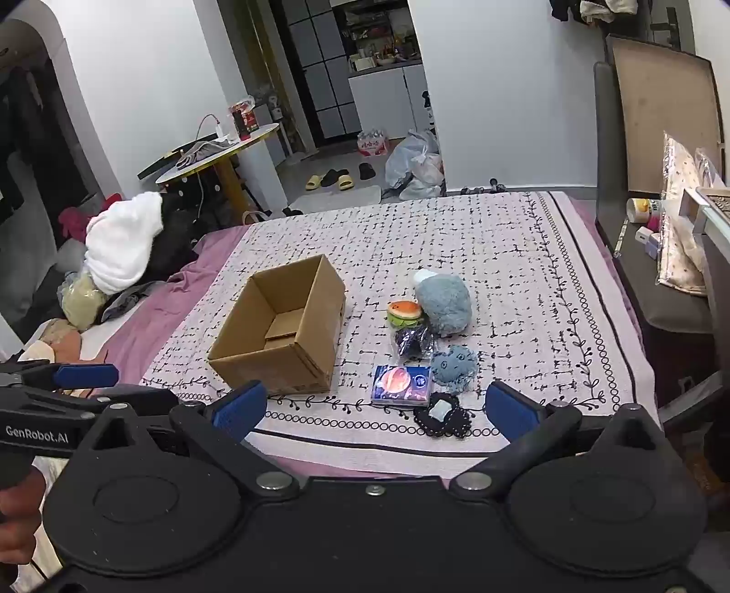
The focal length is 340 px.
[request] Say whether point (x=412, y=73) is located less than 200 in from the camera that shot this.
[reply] yes
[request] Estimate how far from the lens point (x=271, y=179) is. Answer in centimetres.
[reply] I'd estimate 213.9 cm.
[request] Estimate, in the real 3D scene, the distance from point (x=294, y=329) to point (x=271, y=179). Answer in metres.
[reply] My estimate is 1.877 m.
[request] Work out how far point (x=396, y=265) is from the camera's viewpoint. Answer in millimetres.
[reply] Depth: 674 mm.
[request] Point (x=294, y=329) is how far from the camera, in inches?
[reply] It's roughly 22.6 in from the lens.
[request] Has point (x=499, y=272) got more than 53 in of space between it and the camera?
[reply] no
